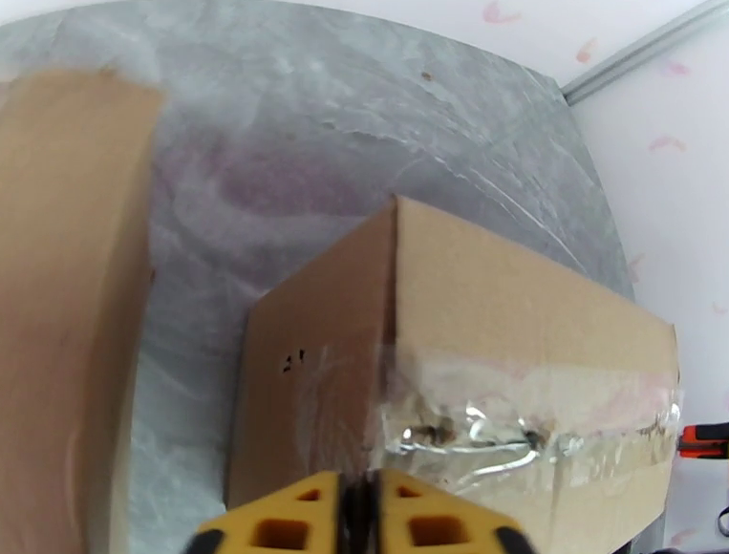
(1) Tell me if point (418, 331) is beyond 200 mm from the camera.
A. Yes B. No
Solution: B
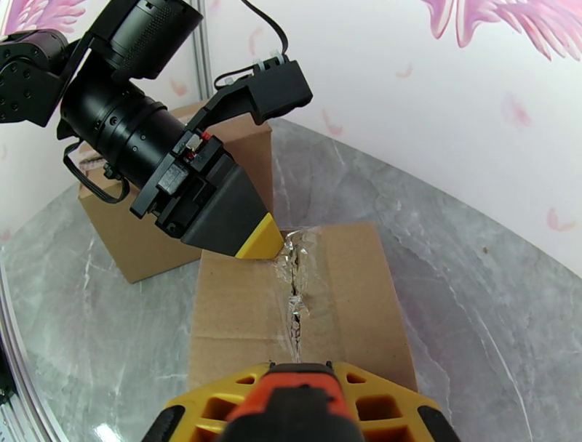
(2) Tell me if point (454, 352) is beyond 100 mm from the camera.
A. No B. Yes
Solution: B
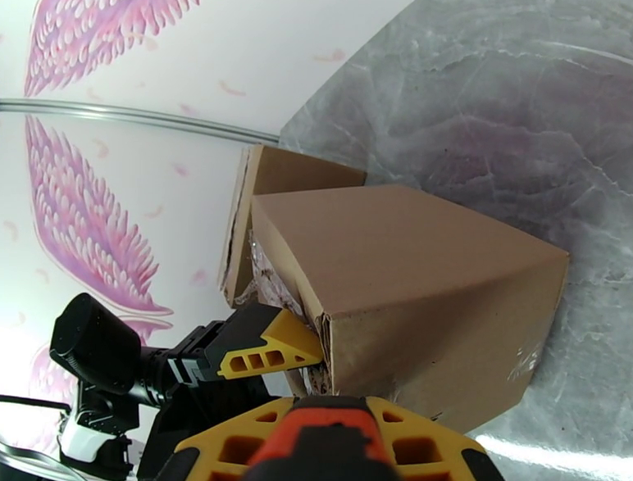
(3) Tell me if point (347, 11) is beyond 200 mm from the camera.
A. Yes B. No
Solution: A
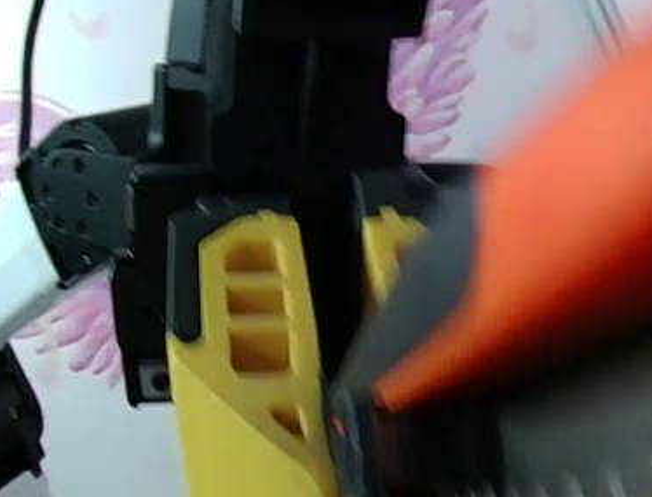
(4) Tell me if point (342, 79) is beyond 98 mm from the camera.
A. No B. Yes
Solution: B
